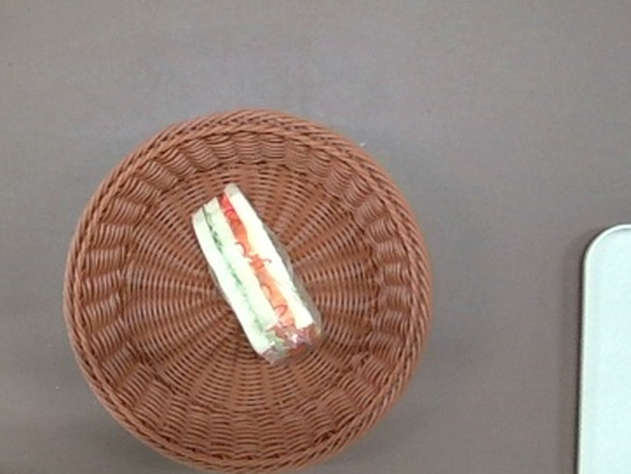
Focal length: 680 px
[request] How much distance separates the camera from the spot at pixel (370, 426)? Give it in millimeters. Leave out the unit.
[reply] 548
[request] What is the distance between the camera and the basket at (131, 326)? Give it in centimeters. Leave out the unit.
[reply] 57.1
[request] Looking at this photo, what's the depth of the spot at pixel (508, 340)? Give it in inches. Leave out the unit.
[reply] 24.0
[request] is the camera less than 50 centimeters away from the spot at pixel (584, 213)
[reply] Nope
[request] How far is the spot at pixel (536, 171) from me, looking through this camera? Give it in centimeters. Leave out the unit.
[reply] 60.5
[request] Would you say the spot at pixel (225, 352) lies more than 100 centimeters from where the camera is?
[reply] Nope
